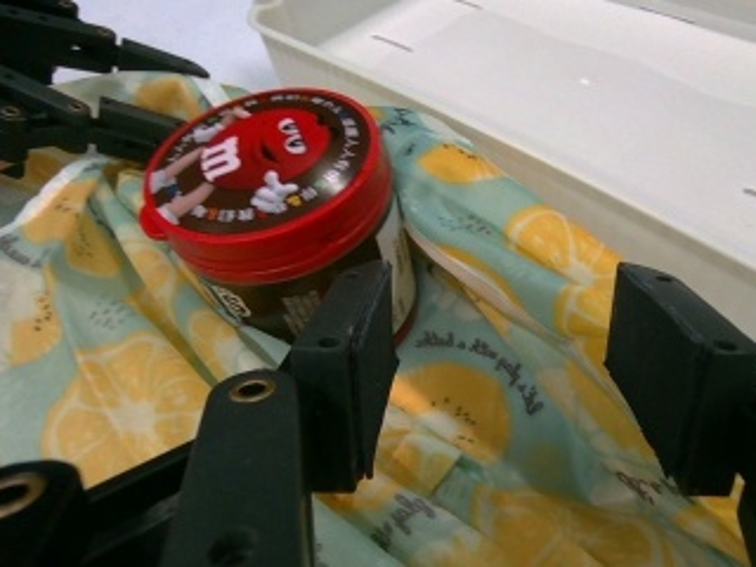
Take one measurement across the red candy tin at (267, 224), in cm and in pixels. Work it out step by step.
Physical size ≈ 5.8 cm
Endpoints: (170, 245), (392, 199)
Size in pixels = sqrt((392 - 170)^2 + (245 - 199)^2) = 227 px
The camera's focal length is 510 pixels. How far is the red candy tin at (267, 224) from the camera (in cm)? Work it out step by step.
Depth = focal length * physical size / size in pixels = 510 * 5.8 / 227 = 13.0 cm
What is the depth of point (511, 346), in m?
0.166
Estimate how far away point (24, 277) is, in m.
0.156
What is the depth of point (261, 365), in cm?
13.2
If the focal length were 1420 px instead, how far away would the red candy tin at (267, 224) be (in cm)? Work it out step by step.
Depth = focal length * physical size / size in pixels = 1420 * 5.8 / 227 = 36.3 cm
